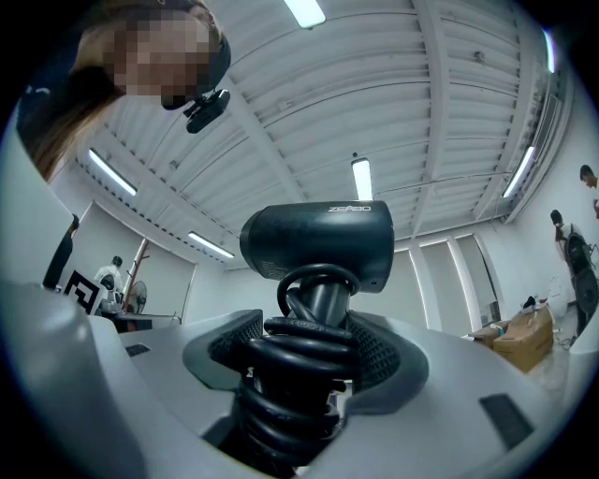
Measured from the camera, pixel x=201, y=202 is 2.67 metres away.
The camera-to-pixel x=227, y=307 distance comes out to 4.69 metres.
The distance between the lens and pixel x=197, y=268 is 4.63 metres.
